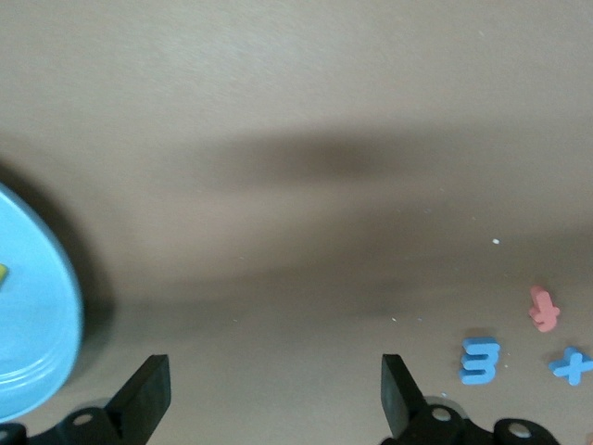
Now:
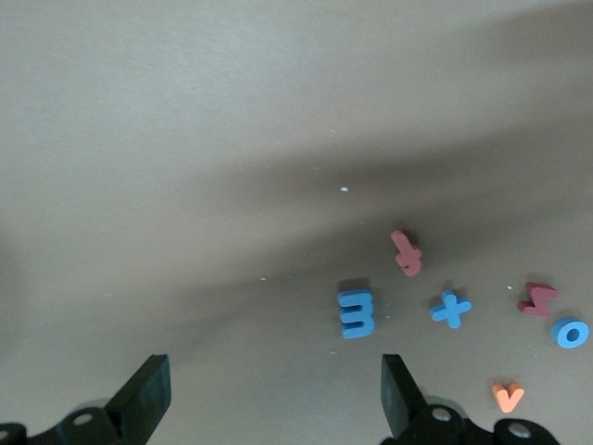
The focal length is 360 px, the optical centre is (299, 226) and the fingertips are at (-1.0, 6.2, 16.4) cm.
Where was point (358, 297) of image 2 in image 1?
[486, 346]
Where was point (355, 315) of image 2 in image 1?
[479, 363]
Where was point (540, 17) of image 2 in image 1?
out of view
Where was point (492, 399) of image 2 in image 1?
out of view
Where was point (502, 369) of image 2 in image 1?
out of view
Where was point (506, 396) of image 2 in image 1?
out of view
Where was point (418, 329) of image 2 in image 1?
[537, 382]
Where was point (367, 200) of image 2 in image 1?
[515, 254]
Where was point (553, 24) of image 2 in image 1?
out of view
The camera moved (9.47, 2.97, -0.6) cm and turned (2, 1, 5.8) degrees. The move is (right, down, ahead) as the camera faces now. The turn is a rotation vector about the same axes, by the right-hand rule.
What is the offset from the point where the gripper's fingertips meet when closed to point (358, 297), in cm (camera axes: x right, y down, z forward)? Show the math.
Same point in image 1: (486, 346)
Lens distortion: small
With the camera's turn undone = (486, 346) rotated by (-2, -1, -5.8) degrees = (492, 340)
Parallax in x = 492 − 358 = 134 px
Pixels from centre = 492 − 299 = 193 px
Depth = (focal length × move right − pixels from centre × move ahead) / parallax = (360 × 9.47 − 193 × (-0.6)) / 134 = (3409.2 − (-115.8)) / 134 = 3525 / 134 = 26.3 cm
Right of the camera = (x − centre x) × depth / focal length = (358 − 299) × 26.3 / 360 = 4.3 cm
Down from the camera = (y − centre y) × depth / focal length = (297 − 226) × 26.3 / 360 = 5.2 cm
From the fingertips = (right, down, depth) − fingertips = (4.3, 5.2, 26.3) − (-1.0, 6.2, 16.4) = (5.3, -1.0, 9.9) cm
Is that point where the fingertips would close? no
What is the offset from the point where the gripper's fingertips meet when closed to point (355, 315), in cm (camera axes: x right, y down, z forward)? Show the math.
Same point in image 1: (479, 363)
Lens distortion: small
With the camera's turn undone = (479, 363) rotated by (-2, -1, -5.8) degrees = (487, 357)
Parallax in x = 487 − 355 = 132 px
Pixels from centre = 487 − 299 = 188 px
Depth = (focal length × move right − pixels from centre × move ahead) / parallax = (360 × 9.47 − 188 × (-0.6)) / 132 = (3409.2 − (-112.8)) / 132 = 3522 / 132 = 26.7 cm
Right of the camera = (x − centre x) × depth / focal length = (355 − 299) × 26.7 / 360 = 4.2 cm
Down from the camera = (y − centre y) × depth / focal length = (315 − 226) × 26.7 / 360 = 6.6 cm
From the fingertips = (right, down, depth) − fingertips = (4.2, 6.6, 26.7) − (-1.0, 6.2, 16.4) = (5.2, 0.4, 10.3) cm
Is that point where the fingertips would close? no
